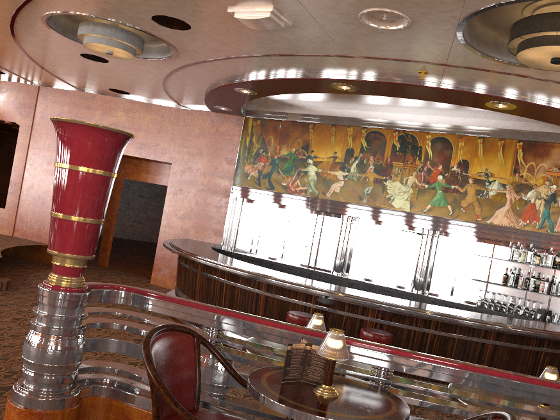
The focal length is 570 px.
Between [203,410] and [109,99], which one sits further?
[109,99]

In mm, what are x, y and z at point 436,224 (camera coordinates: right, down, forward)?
(2471, 235, 8992)

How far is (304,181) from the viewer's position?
1024cm

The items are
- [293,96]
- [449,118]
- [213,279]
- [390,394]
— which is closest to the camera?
[390,394]

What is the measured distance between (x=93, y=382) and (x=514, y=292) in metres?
7.27

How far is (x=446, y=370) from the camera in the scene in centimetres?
247

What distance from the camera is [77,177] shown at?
2.57 meters

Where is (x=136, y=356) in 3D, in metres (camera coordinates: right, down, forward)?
(-0.73, 0.75, 2.90)

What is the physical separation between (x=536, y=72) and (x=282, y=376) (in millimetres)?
4652

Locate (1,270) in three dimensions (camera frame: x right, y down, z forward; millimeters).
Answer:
(-4816, 1054, 9815)

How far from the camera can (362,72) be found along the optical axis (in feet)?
22.0

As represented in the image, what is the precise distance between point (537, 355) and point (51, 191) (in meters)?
9.37

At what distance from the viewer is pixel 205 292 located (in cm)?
786

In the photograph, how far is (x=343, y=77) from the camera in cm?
693

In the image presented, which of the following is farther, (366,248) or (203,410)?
(366,248)

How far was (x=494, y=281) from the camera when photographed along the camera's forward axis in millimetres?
8716

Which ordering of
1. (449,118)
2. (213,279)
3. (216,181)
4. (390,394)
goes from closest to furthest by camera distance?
(390,394)
(213,279)
(449,118)
(216,181)

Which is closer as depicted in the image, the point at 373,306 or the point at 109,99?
the point at 373,306

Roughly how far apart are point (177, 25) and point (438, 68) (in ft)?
10.6

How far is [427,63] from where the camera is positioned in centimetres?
589

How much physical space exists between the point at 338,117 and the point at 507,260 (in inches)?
144

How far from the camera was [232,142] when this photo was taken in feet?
35.9

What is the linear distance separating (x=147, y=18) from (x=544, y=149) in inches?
231
